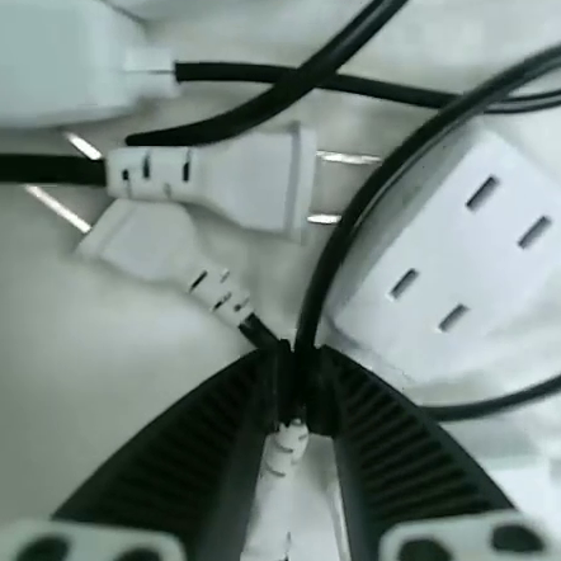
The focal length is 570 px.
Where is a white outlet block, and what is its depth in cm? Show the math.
Pixel: (461, 255)
Opposite edges: (359, 345), (542, 170)
Apparent size = sqrt((542 - 359)^2 + (345 - 170)^2) = 253 px
Actual size: about 5.2 cm
Depth = focal length * actual size / apparent size = 570 * 5.2 / 253 = 11.7 cm
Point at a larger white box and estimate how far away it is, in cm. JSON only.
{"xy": [18, 53], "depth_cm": 9.8}
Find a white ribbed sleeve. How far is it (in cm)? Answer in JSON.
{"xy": [284, 463], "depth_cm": 13.2}
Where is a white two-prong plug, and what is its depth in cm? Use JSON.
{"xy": [221, 179], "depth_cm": 11.7}
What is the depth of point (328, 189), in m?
0.126
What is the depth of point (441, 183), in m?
0.112
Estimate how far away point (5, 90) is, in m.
0.100
